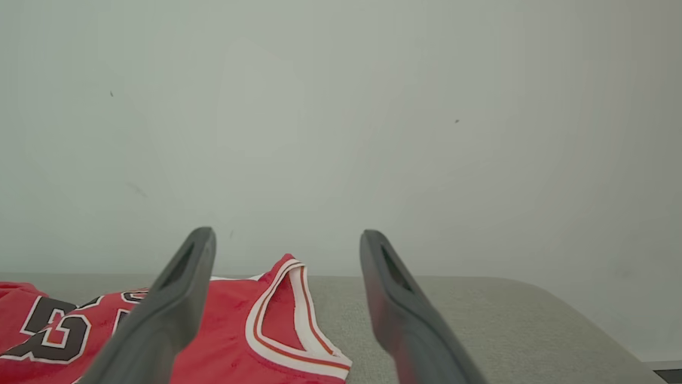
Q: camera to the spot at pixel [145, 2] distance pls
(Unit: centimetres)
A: approx. 51.4cm
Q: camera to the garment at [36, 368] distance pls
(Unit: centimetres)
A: approx. 25.8cm
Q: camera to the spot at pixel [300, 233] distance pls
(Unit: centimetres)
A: approx. 64.2cm
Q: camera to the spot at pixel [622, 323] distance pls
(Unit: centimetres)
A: approx. 75.5cm
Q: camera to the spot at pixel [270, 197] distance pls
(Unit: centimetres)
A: approx. 61.9cm
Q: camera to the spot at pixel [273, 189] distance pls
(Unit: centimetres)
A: approx. 61.5cm
